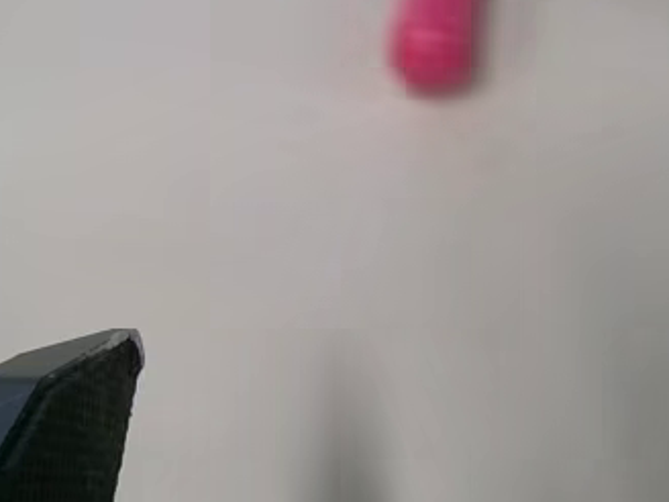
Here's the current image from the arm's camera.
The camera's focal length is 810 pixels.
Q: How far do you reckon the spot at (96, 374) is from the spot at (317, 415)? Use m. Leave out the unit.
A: 0.086
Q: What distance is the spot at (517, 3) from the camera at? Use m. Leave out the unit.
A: 0.228
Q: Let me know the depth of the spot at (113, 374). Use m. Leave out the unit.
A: 0.091
